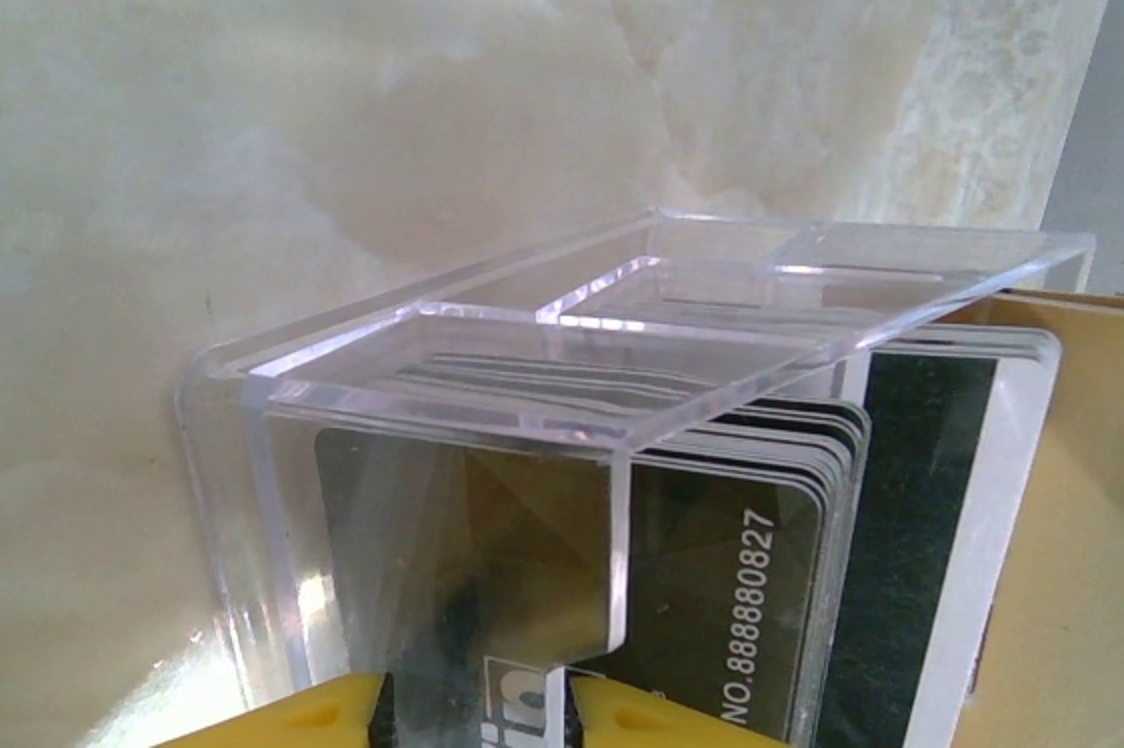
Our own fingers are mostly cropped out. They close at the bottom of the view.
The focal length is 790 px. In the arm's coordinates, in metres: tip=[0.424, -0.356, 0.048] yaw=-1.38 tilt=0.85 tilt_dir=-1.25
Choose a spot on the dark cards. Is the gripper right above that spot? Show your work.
Dark cards: at (725, 541)
Where the gripper would land: (477, 713)
Gap right in the picture ≈ 0.010 m
Gap up in the picture ≈ 0.028 m
Picture right, in the arm's axes = (cos(yaw), sin(yaw)) = (cos(-1.38), sin(-1.38)) = (0.190, -0.982)
Picture up, in the arm's axes = (-sin(yaw), cos(yaw)) = (0.982, 0.190)
Move = gap right × picture right + gap up × picture up = 0.010 × (0.190, -0.982) + 0.028 × (0.982, 0.190) = (0.029, -0.005) m
New position = tip + move = (0.424, -0.356) + (0.029, -0.005) = (0.453, -0.361) m
Length of the move = √(0.029² + (-0.005)²) = 0.029 m
Lined up (within 0.02 m)? 0.029 ≥ 0.02, so no
